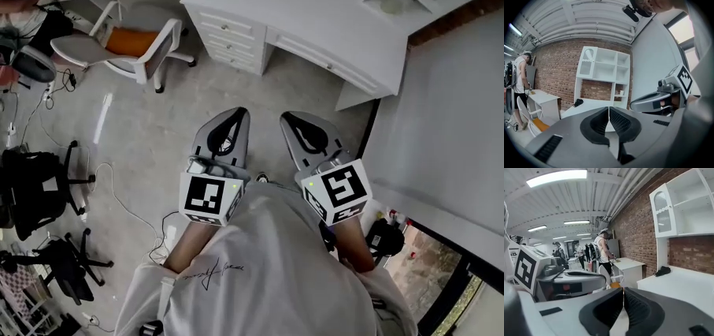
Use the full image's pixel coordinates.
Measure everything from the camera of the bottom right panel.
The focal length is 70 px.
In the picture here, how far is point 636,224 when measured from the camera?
1.602 metres

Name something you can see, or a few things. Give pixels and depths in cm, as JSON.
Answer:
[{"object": "door", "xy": [660, 213], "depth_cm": 62.9}]

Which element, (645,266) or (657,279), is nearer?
(657,279)

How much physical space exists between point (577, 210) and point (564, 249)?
2.536 metres

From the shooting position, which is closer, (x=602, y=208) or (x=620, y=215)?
(x=620, y=215)

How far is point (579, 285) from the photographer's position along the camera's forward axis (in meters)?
0.120

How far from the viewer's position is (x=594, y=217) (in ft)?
11.652

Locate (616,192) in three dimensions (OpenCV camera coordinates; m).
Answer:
(0.140, -1.880, 1.801)

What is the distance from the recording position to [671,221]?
0.510 metres

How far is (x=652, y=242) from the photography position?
118.9 centimetres

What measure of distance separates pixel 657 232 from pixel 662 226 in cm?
10.3

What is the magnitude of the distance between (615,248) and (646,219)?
5.598ft

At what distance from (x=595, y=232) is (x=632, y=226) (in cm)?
303.2

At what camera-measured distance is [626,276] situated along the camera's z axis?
1.345 m

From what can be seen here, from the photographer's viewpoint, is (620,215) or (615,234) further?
(615,234)

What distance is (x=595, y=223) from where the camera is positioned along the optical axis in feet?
13.524

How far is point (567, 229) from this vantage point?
3992 mm

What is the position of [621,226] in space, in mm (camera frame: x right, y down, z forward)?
(447, -953, 2473)
